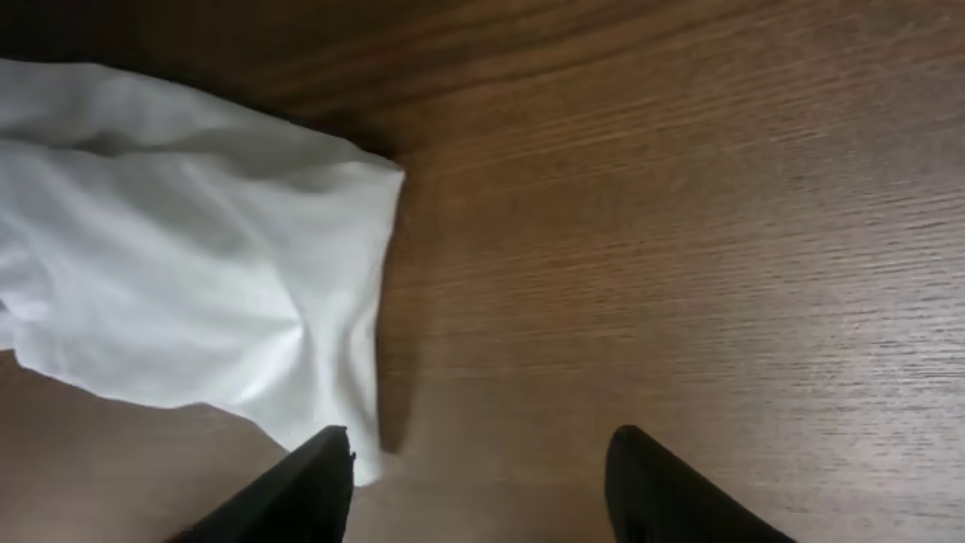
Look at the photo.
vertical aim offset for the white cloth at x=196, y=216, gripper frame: 0.3 in up
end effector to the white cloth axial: 4.8 in
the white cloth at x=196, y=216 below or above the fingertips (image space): above
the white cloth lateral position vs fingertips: 4.7 in to the left
